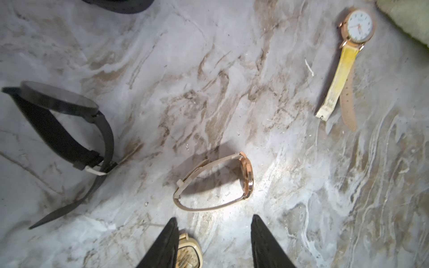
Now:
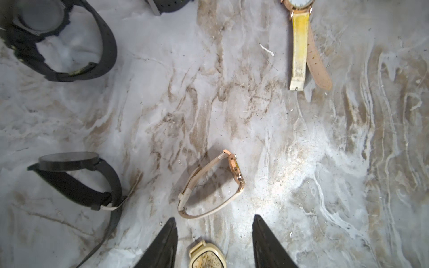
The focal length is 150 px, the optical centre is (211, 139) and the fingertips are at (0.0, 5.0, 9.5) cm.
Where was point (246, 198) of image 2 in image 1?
[240, 205]
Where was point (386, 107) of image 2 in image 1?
[383, 163]
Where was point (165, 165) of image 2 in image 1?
[171, 144]
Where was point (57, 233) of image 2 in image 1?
[14, 178]
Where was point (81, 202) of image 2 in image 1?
[62, 154]
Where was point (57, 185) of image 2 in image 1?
[35, 123]
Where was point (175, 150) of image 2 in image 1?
[186, 133]
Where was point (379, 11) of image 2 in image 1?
[409, 75]
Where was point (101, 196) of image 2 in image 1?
[87, 154]
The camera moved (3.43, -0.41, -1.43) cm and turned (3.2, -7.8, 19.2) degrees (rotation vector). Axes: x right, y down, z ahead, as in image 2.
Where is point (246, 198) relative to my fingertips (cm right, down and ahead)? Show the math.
Match in image 1: (240, 205)
Lens distortion: small
Without the rotation = (240, 205) rotated by (-3.2, 7.8, -19.2) degrees = (286, 201)
Parallax in x = 286 - 246 = 40 px
Pixels from centre = 286 - 211 = 75 px
Depth = (focal length * move right - pixels from centre * move ahead) / parallax = (150 * 3.43 - 75 * (-1.43)) / 40 = (514.5 - (-107.25)) / 40 = 621.75 / 40 = 15.5 cm
Right of the camera: about 3.5 cm
Down from the camera: about 5.8 cm
From the fingertips = (right, down, depth) - fingertips = (3.5, 5.8, 15.5) - (0.0, 5.0, 9.5) = (3.5, 0.8, 6.0) cm
Would the fingertips close on that exact spot? no
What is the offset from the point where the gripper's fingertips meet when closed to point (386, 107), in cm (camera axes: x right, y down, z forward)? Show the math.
Match in image 1: (383, 163)
Lens distortion: small
Without the rotation = (383, 163) rotated by (-3.2, 7.8, -19.2) degrees = (439, 104)
Parallax in x = 439 - 386 = 53 px
Pixels from centre = 439 - 211 = 228 px
Depth = (focal length * move right - pixels from centre * move ahead) / parallax = (150 * 3.43 - 228 * (-1.43)) / 53 = (514.5 - (-326.04)) / 53 = 840.54 / 53 = 15.9 cm
Right of the camera: about 18.5 cm
Down from the camera: about -3.2 cm
From the fingertips = (right, down, depth) - fingertips = (18.5, -3.2, 15.9) - (0.0, 5.0, 9.5) = (18.5, -8.2, 6.4) cm
Would the fingertips close on that exact spot? no
